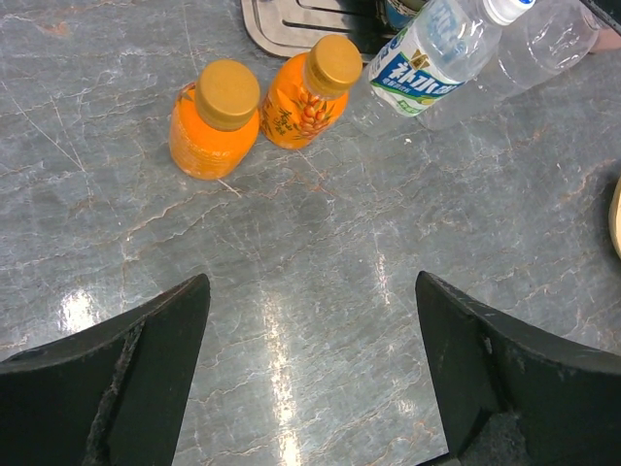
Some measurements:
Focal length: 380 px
Please report the distance between the lens and pixel x=122, y=320. In millimeters, please.
98 millimeters
Quick one: depth of pixel x=472, y=266? In millimeters, please.
455 millimeters
Tell me the distance from the camera to pixel x=311, y=117. In millimeters, please.
312 millimeters
So how far is pixel x=122, y=320 from pixel x=600, y=222? In millimeters, please.
677 millimeters
Report the depth value at pixel x=217, y=298. In millimeters, please.
336 millimeters
What depth does the camera see pixel x=183, y=268 at? In millimeters, please.
328 millimeters
How far does pixel x=527, y=293 lie from the point of view of this shot? In millimeters, please.
484 millimeters
Straight-line distance, pixel x=311, y=117 to pixel x=217, y=298? In millimeters, please.
175 millimeters
